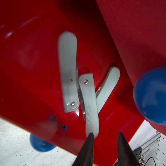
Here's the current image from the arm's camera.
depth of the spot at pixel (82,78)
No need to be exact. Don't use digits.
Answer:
Five inches.
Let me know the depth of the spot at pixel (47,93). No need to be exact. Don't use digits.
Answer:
Six inches.
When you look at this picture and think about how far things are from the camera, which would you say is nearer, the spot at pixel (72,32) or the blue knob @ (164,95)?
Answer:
The blue knob @ (164,95).
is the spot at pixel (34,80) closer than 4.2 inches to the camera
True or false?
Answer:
False.
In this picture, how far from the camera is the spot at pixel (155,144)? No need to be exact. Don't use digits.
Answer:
Eighteen inches.
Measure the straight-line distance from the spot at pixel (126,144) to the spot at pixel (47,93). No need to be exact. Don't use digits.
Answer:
Five inches.
